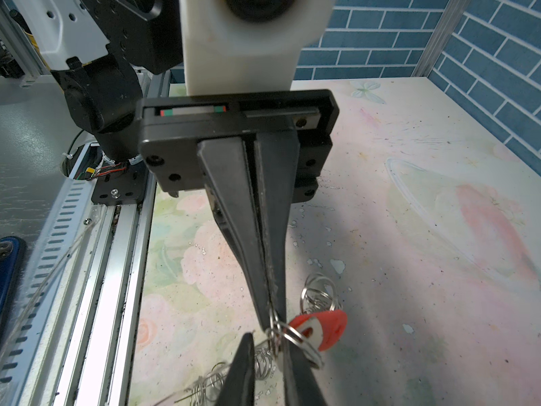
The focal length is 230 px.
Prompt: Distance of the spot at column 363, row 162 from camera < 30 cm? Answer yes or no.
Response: No.

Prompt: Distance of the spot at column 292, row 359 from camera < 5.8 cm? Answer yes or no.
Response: No.

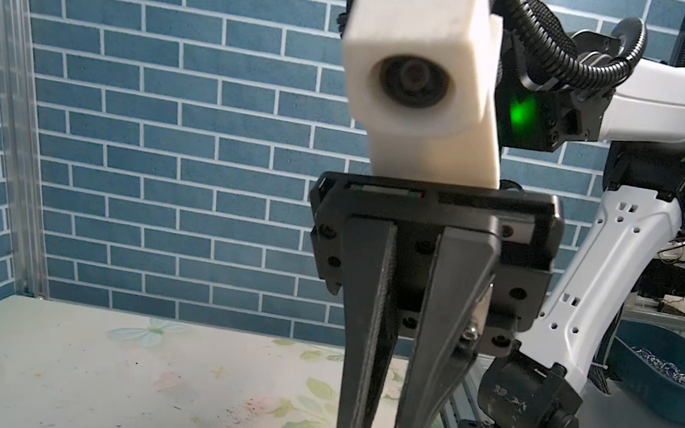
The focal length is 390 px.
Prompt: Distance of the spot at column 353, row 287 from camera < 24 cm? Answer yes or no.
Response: Yes.

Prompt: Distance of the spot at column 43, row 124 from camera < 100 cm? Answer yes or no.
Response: Yes.

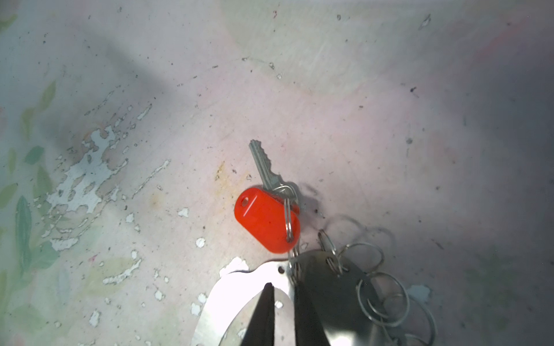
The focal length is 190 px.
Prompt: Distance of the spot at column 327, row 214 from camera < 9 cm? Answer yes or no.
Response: No.

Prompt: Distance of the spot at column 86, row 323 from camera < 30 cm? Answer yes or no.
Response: Yes.

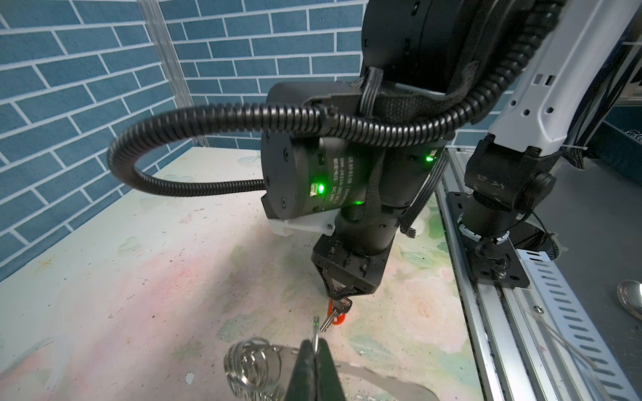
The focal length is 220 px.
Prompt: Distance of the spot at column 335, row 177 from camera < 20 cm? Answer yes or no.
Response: Yes.

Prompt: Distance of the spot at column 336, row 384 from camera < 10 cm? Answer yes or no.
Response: Yes.

